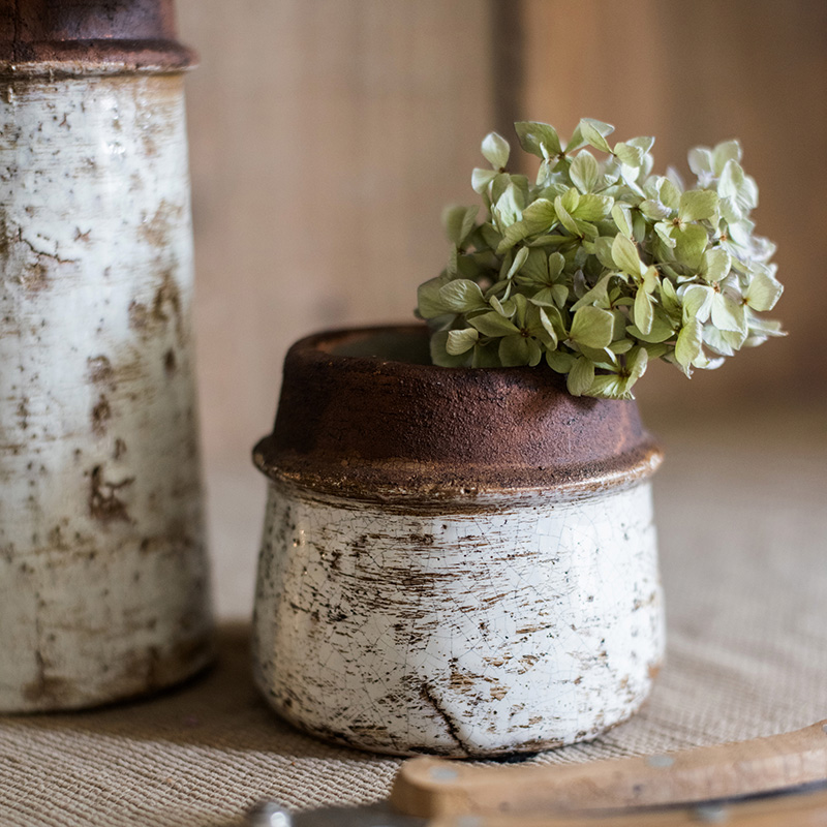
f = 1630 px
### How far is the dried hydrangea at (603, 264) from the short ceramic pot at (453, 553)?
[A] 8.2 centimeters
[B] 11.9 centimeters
A

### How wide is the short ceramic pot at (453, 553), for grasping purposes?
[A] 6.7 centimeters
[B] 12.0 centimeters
B

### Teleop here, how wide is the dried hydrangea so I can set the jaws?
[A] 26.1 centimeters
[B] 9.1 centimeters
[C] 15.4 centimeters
B

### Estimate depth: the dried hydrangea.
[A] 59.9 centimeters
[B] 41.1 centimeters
B

